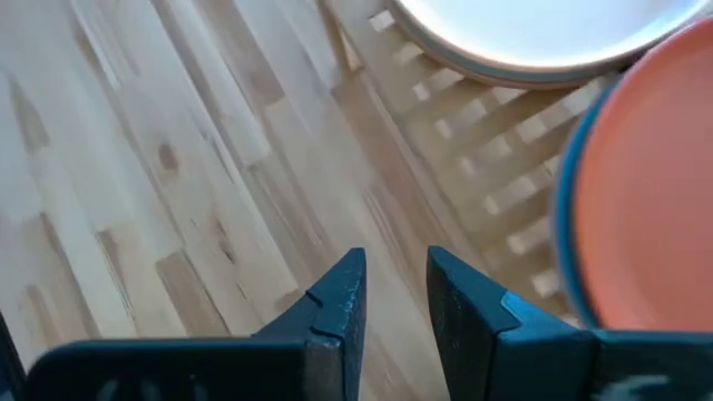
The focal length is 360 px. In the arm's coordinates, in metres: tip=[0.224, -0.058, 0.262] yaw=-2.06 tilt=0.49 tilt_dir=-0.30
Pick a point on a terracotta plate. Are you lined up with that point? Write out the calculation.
Terracotta plate: pixel (644, 170)
Spot straight below the gripper: (401, 251)
Gap right in the picture ≈ 0.123 m
Gap up in the picture ≈ 0.043 m
Picture right, in the arm's axes = (cos(yaw), sin(yaw)) = (cos(-2.06), sin(-2.06)) = (-0.470, -0.883)
Picture up, in the arm's axes = (-sin(yaw), cos(yaw)) = (0.883, -0.470)
Move = gap right × picture right + gap up × picture up = 0.123 × (-0.470, -0.883) + 0.043 × (0.883, -0.470) = (-0.020, -0.129) m
Target = tip + move = (0.224, -0.058) + (-0.020, -0.129) = (0.204, -0.187) m
Length of the move = √((-0.020)² + (-0.129)²) = 0.131 m
Lined up (within 0.02 m)? 0.131 ≥ 0.02, so no
